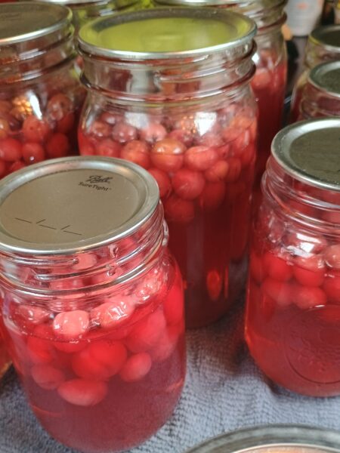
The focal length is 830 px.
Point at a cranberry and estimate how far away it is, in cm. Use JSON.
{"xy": [100, 360], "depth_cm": 36.1}
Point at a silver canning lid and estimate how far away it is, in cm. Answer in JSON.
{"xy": [217, 16], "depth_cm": 42.3}
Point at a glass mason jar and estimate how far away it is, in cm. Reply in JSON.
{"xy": [180, 133], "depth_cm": 39.7}
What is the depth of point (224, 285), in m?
0.46
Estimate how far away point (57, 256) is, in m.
0.34
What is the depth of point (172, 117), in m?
0.40
